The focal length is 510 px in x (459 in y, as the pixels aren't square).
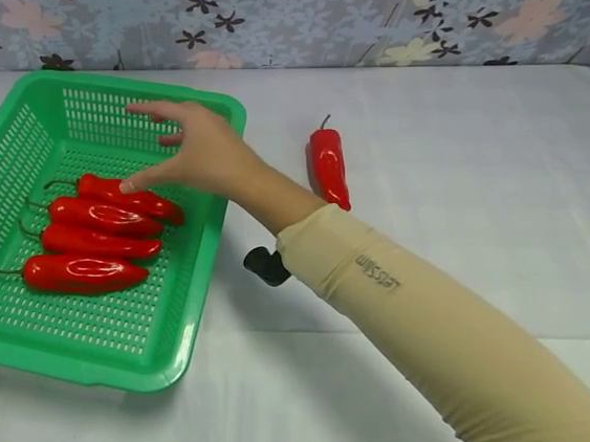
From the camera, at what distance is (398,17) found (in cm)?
65.3

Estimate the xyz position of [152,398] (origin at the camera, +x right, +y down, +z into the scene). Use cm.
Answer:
(-13.2, 18.5, 47.5)

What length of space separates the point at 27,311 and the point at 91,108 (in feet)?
0.865

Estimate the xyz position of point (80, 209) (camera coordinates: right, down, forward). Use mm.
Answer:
(-228, -11, 515)

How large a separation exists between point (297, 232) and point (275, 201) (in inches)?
1.32

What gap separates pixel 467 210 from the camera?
25.52 inches

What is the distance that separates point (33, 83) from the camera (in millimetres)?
513

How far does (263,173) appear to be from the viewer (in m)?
0.401

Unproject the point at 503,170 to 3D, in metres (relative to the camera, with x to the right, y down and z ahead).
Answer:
(0.246, -0.072, 0.698)

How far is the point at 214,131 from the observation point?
412 millimetres

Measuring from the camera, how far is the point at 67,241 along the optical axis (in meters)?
0.490

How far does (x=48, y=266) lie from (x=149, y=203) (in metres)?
0.131

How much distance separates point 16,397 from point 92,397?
0.232 feet

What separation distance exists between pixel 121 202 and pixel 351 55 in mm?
408

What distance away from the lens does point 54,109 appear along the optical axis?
55.4 centimetres

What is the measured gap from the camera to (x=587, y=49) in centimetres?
79.8

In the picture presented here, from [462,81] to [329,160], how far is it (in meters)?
0.291

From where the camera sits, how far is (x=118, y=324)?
50.1 centimetres
